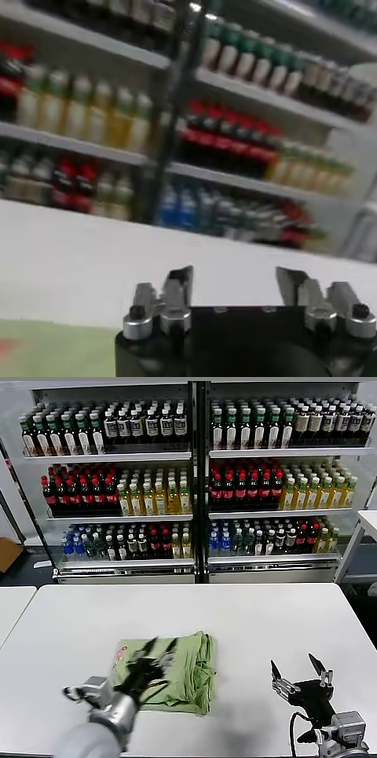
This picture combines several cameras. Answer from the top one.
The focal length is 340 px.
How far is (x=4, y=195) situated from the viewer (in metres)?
1.242

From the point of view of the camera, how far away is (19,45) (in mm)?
1244

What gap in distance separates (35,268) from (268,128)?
1.182 m

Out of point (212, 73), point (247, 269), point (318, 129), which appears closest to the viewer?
point (247, 269)

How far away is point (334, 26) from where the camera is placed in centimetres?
129.7

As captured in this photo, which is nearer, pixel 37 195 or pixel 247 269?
pixel 247 269

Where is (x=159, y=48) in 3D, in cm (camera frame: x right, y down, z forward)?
(-10.0, -49.4, 121.4)

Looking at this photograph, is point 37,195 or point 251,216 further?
point 251,216

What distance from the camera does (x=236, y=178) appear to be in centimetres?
138.7

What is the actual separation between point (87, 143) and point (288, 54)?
833mm

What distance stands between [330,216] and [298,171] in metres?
0.397

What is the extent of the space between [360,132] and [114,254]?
1.385 metres

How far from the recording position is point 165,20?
3.875 feet

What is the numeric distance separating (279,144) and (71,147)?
82.9cm

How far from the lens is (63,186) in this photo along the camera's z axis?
126.4 cm

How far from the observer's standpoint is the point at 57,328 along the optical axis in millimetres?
342

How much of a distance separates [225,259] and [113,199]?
0.852 metres

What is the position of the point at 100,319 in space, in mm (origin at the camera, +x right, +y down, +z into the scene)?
(-93, 141, 368)

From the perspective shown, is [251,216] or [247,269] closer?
[247,269]

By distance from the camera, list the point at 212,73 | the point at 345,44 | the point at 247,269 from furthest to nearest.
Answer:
the point at 345,44
the point at 212,73
the point at 247,269

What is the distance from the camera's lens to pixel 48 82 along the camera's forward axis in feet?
3.842

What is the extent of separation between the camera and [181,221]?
1405 mm

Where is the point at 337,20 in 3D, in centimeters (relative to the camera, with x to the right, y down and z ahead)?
(59.9, -67.2, 131.3)
